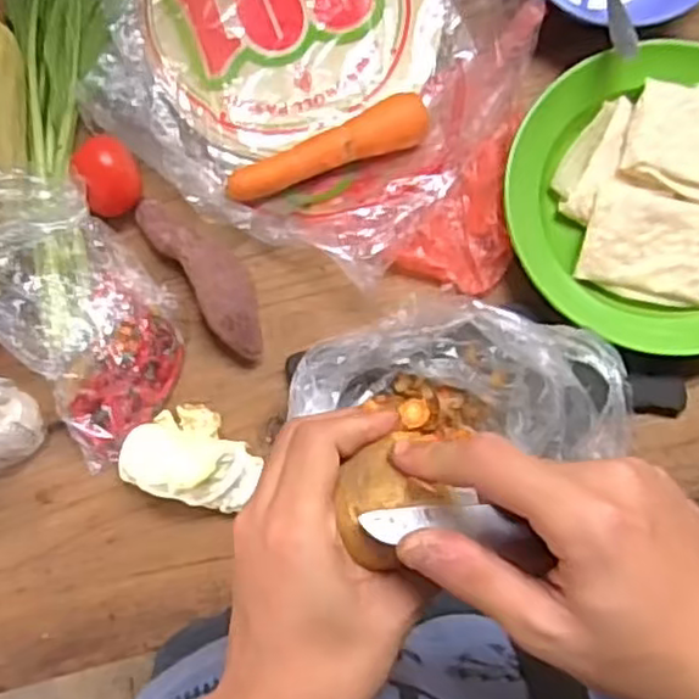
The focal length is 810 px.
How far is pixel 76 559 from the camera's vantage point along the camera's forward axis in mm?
562

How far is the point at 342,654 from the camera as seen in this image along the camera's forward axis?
30.1 cm

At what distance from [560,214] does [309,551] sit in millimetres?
405

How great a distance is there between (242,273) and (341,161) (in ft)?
0.362

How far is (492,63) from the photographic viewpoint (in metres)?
0.628

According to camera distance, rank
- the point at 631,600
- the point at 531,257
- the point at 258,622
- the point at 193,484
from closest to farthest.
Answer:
the point at 631,600 < the point at 258,622 < the point at 193,484 < the point at 531,257

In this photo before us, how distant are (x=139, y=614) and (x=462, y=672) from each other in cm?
24.6

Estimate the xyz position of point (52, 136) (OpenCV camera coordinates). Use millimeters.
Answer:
(-222, -159, 588)

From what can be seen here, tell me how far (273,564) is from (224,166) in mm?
389

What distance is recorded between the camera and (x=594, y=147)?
2.054 ft

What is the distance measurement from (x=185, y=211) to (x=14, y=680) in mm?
361

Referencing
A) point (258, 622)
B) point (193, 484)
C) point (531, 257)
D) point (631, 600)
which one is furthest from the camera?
point (531, 257)

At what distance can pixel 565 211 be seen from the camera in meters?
0.621

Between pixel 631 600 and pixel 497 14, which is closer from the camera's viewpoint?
pixel 631 600

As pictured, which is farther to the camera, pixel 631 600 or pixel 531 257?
pixel 531 257

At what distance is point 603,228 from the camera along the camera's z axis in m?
0.605

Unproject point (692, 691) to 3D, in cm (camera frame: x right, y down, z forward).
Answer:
(11.0, 11.2, 28.0)

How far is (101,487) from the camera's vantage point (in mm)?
566

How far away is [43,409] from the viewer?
56.9 cm

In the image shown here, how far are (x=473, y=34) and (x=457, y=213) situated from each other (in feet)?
0.464

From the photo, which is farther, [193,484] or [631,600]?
[193,484]

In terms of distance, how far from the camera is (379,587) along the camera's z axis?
319 millimetres

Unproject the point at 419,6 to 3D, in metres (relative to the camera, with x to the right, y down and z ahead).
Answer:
(0.050, -0.262, 0.643)
